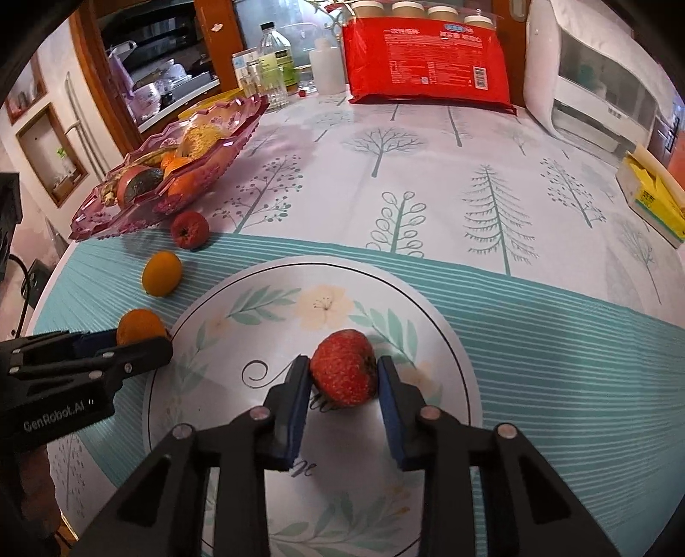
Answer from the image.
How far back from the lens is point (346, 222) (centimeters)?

About 19.1 cm from the camera.

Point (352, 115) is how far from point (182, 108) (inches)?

It's about 55.8 in.

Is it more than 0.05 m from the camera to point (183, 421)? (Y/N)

Y.

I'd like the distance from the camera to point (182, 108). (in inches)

I'd estimate 39.4 in.

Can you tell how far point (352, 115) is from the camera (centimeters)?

It's about 32.1 cm away.

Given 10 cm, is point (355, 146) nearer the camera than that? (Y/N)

N.

